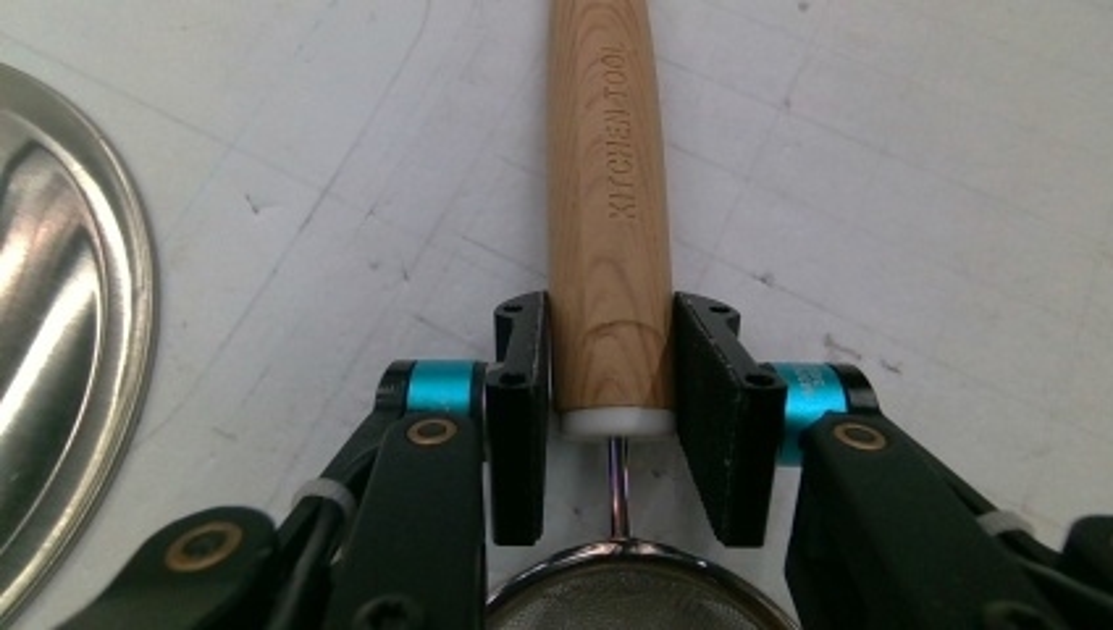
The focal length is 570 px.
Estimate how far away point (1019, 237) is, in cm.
11.9
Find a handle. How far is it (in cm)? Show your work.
Position in the image: (610, 158)
Opposite edges: (550, 206), (666, 203)
Apparent size = √((666 − 550)² + (206 − 203)²) = 116 px
Real size ≈ 1.9 cm
Depth = focal length × real size / apparent size = 570 × 1.9 / 116 = 9.3 cm
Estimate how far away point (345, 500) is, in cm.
6.4
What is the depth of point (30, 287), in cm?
11.2
